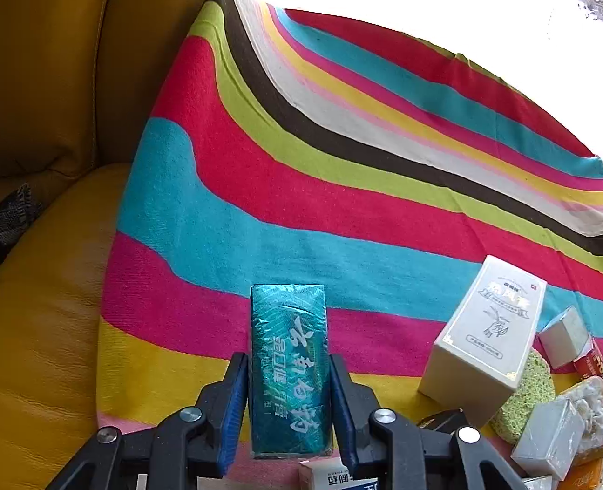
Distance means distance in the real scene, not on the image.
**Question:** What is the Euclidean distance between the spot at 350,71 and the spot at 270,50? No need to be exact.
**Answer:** 0.17 m

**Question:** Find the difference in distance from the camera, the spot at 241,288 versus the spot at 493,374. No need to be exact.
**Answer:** 0.07 m

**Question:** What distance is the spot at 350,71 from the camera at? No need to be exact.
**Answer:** 0.39 m

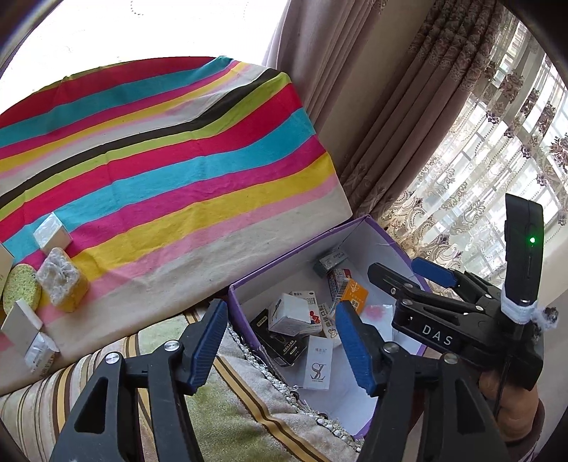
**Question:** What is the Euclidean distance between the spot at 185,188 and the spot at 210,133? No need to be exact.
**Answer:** 0.19 m

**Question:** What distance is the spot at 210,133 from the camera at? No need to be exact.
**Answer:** 0.40 m

